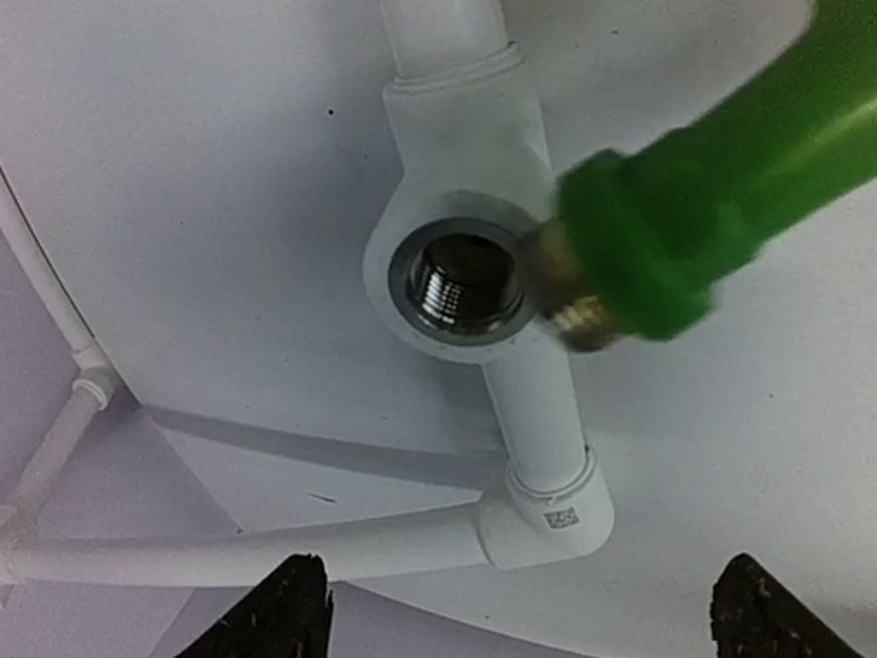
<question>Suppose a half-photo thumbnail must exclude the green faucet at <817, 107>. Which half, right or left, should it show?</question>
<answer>left</answer>
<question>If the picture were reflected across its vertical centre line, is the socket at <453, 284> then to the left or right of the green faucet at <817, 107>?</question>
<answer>right</answer>
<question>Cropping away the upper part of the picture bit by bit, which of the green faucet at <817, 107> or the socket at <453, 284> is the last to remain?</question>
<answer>the socket</answer>
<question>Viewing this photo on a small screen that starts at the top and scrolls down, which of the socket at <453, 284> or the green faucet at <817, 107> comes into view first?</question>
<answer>the green faucet</answer>
